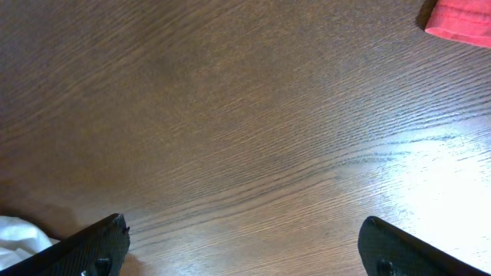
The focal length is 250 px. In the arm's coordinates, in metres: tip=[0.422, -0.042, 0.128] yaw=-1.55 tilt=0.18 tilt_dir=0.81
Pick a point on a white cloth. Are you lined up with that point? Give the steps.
White cloth: at (24, 241)
Spot straight below the gripper: (264, 132)
Offset right in the image ≈ -0.294 m
Offset up in the image ≈ -0.155 m
Image right, in the arm's axes = (cos(yaw), sin(yaw)) = (cos(-1.55), sin(-1.55)) = (0.021, -1.000)
Image up, in the arm's axes = (-sin(yaw), cos(yaw)) = (1.000, 0.021)
Move = offset right × image right + offset up × image up = -0.294 × (0.021, -1.000) + (-0.155) × (1.000, 0.021) = (-0.161, 0.291) m
New position = tip + move = (0.422, -0.042) + (-0.161, 0.291) = (0.261, 0.249) m
Length of the move = √((-0.161)² + 0.291²) = 0.333 m
Lined up (within 0.02 m)? 0.333 ≥ 0.02, so no
